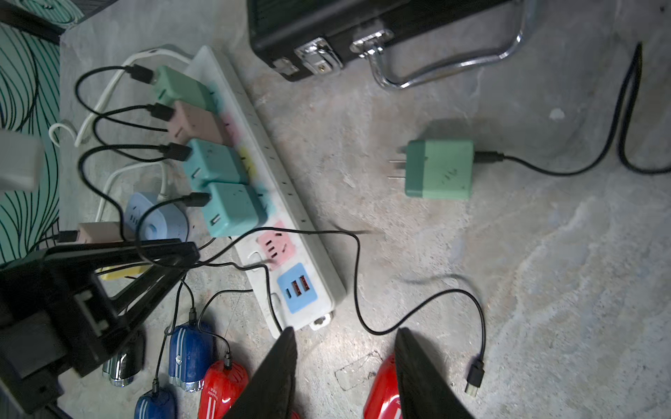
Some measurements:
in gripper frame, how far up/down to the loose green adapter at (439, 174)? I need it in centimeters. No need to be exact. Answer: Up: 3 cm.
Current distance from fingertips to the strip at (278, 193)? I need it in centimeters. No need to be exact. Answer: About 16 cm.
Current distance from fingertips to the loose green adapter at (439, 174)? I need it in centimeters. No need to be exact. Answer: About 13 cm.
